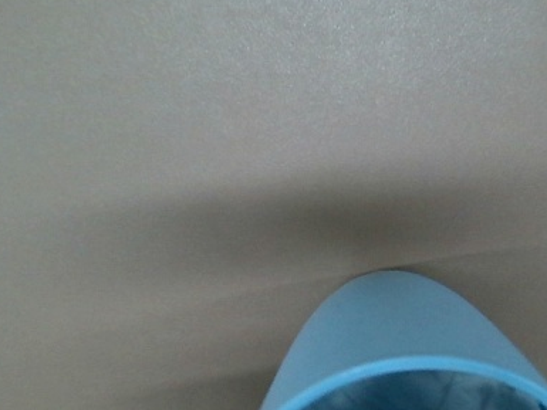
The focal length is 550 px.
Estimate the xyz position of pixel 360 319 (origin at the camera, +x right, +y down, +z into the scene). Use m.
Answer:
(0.022, 0.030, 0.140)

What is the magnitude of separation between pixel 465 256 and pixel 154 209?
11.4 cm

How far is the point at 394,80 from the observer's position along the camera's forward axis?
188 mm

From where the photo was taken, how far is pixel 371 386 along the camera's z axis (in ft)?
0.630

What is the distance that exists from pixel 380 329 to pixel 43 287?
0.470ft

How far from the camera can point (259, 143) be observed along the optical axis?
19.8 cm

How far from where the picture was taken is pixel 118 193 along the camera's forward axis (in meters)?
0.207

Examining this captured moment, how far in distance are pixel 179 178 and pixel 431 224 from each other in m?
0.092

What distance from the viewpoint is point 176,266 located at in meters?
0.209

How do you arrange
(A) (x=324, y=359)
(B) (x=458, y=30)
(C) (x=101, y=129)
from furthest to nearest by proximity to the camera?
1. (C) (x=101, y=129)
2. (B) (x=458, y=30)
3. (A) (x=324, y=359)

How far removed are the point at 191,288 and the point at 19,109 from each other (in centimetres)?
8.6

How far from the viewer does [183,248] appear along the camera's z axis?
0.680 feet

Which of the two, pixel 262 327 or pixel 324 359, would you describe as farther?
pixel 262 327

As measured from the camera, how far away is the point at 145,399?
0.720 feet

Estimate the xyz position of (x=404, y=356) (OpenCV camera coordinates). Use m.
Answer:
(0.026, 0.030, 0.104)

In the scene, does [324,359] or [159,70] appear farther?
[159,70]

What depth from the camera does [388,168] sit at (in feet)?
0.632

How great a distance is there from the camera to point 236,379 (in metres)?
0.213

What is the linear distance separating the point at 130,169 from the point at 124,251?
0.031 metres

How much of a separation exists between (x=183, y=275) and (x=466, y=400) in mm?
111

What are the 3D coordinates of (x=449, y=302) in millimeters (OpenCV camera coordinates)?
(55, 30, 165)

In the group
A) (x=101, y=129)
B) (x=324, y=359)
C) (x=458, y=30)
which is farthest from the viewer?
(x=101, y=129)

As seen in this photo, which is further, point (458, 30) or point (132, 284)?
point (132, 284)
